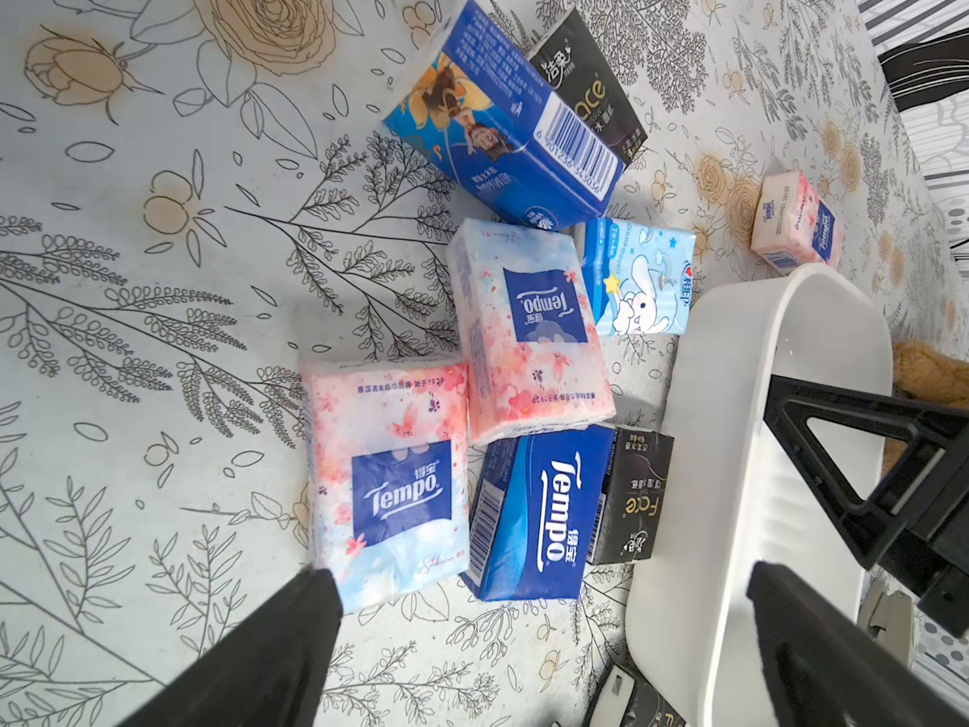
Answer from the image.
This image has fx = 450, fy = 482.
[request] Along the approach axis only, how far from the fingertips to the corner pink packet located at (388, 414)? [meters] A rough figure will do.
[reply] 0.06 meters
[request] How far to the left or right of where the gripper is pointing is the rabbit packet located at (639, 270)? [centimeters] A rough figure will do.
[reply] 5 centimeters to the right
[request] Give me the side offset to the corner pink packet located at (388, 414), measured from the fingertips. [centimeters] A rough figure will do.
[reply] 5 centimeters to the left
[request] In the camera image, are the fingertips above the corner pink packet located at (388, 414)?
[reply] no
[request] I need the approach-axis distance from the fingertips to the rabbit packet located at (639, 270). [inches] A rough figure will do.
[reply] 5 inches
